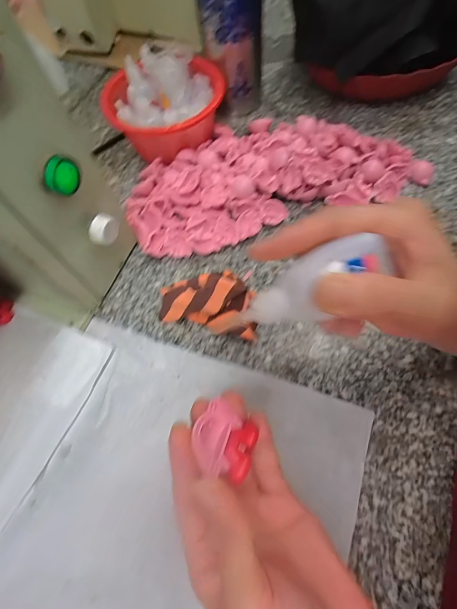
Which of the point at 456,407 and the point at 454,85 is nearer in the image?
the point at 456,407

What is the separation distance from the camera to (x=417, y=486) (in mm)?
261

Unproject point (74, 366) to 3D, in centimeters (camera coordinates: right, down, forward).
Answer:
(-15.1, 6.1, 31.5)

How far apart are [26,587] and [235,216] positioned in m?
0.380

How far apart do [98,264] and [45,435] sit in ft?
0.553

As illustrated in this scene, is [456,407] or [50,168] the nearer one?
[50,168]

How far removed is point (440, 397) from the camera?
28.6 cm

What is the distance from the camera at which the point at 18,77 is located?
0.199m

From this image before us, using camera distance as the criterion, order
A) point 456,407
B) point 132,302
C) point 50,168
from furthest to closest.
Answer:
1. point 132,302
2. point 456,407
3. point 50,168

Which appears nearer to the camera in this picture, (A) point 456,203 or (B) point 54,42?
(A) point 456,203

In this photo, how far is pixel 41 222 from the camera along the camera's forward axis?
25.1 cm

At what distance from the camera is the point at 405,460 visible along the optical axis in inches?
10.59

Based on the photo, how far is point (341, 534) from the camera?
250 millimetres

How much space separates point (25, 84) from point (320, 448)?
0.338 meters

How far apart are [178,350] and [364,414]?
0.592ft

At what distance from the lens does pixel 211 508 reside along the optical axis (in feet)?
0.509

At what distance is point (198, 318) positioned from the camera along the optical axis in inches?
12.95

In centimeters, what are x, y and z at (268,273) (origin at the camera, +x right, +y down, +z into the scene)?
(4.4, -3.4, 35.8)

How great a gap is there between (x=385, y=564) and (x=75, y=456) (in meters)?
0.262

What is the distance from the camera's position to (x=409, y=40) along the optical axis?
384 mm

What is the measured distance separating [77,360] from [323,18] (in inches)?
20.25

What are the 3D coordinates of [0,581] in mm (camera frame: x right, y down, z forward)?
(-176, 213, 248)

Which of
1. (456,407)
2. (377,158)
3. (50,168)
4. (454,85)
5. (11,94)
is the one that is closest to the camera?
(11,94)
